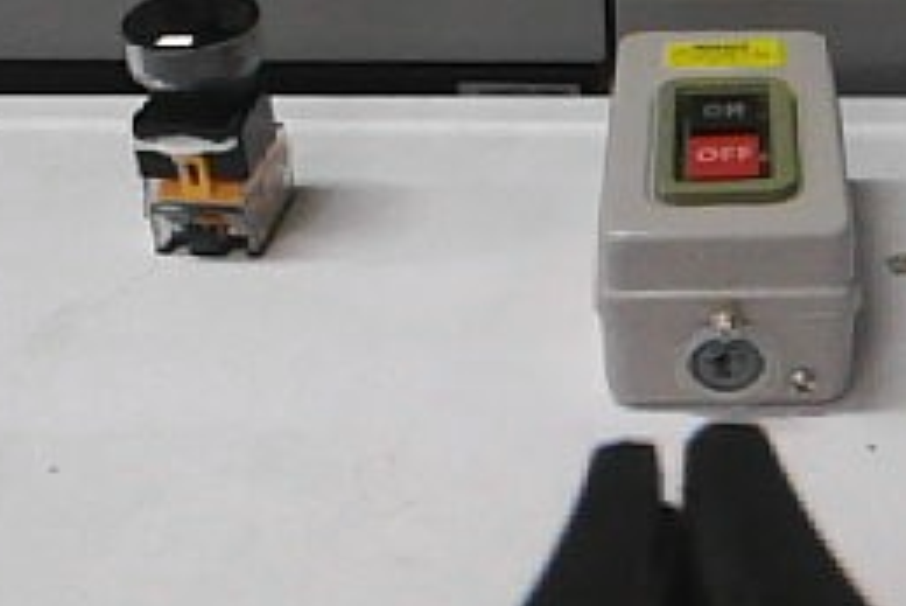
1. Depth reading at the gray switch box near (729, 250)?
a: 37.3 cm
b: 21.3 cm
a: 37.3 cm
